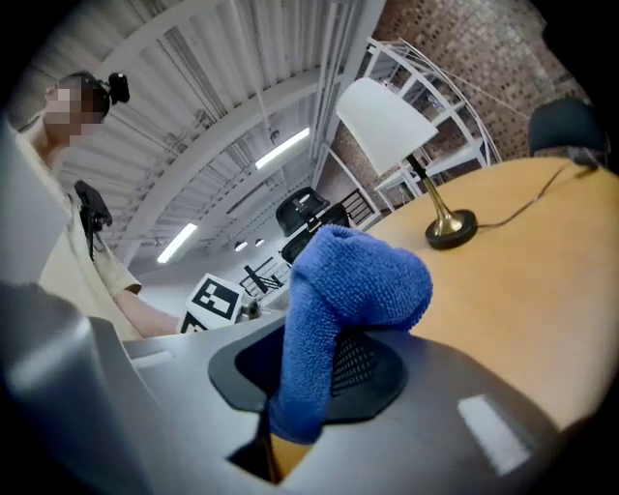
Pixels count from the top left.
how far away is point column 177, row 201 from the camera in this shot 212.8 centimeters
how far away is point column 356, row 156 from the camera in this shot 310.1 centimeters
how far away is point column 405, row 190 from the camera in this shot 253.5 centimeters
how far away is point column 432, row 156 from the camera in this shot 158.7 centimeters
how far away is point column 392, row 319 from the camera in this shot 6.1 centimeters
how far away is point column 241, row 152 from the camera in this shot 241.4 centimeters
